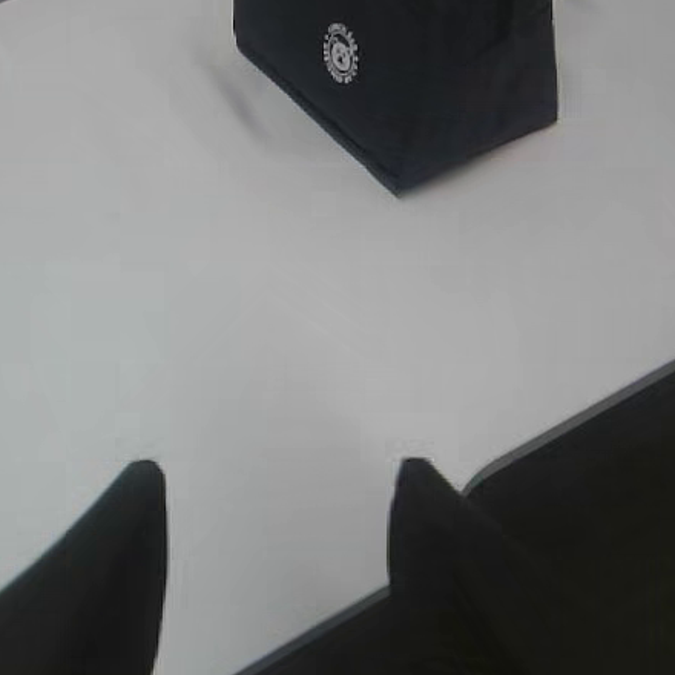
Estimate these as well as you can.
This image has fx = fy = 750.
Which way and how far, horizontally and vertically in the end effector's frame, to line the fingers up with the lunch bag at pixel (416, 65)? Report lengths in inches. It's 3.0 in to the right and 2.2 in up in the gripper's frame.
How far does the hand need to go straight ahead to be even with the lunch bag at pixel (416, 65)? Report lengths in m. Around 0.324 m to go.
